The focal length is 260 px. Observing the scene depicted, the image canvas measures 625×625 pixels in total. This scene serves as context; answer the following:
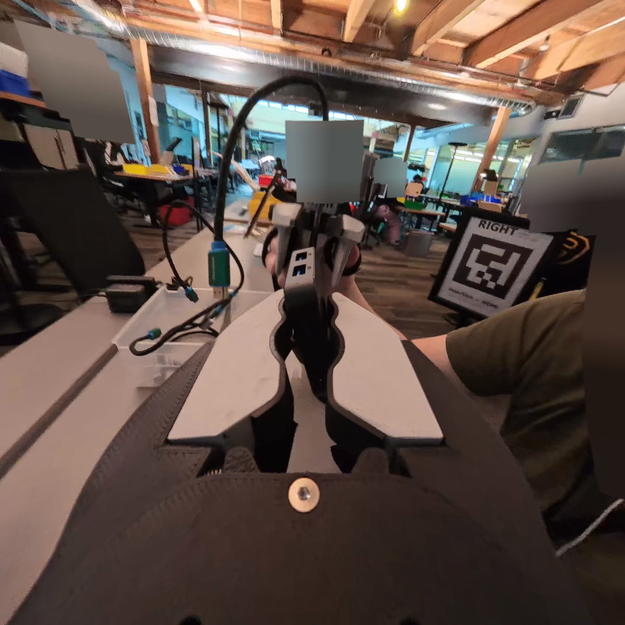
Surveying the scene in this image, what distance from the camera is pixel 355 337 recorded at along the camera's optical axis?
0.313 ft

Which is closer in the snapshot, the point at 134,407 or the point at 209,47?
the point at 134,407

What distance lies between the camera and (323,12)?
456.7cm

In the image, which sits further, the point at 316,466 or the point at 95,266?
the point at 95,266

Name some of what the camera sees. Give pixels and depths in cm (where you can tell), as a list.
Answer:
- grey table (48, 376): 44.8 cm
- black adapter (125, 294): 62.5 cm
- black switch (300, 287): 10.7 cm
- clear plastic tray (143, 329)

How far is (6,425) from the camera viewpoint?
0.364 m

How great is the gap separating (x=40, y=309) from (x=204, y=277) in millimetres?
1566

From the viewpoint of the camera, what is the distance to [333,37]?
4864 mm

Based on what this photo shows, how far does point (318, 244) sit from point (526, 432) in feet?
1.255

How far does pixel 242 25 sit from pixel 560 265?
6.212 meters

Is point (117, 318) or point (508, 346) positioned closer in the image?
point (508, 346)

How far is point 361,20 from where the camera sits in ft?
12.870

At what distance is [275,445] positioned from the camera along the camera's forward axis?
38.3 cm

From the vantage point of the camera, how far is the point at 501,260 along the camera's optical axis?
2.431ft

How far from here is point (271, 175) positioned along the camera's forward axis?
3806 millimetres

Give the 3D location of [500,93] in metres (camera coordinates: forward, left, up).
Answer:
(4.976, -3.567, 4.148)

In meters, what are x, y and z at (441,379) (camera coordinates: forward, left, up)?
(0.079, -0.039, -0.020)

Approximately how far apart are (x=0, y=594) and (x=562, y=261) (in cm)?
119.8
